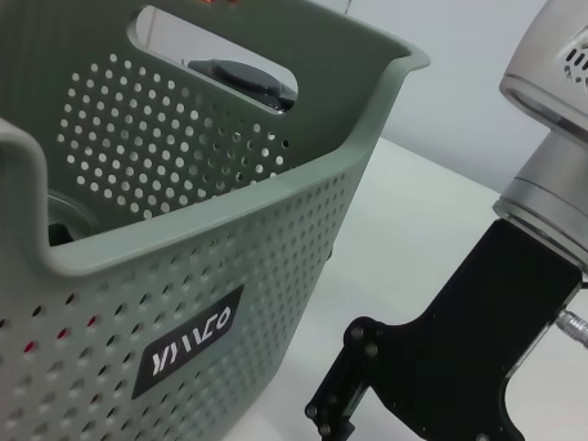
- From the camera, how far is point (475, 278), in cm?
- Approximately 29.2 centimetres.
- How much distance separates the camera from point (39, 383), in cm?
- 19.1 centimetres from the camera.
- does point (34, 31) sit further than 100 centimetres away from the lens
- No.
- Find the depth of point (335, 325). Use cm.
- The camera is 49.9 centimetres from point (335, 325).
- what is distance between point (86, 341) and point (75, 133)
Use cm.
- 29.8 centimetres or so.
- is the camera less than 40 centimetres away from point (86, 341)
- Yes.
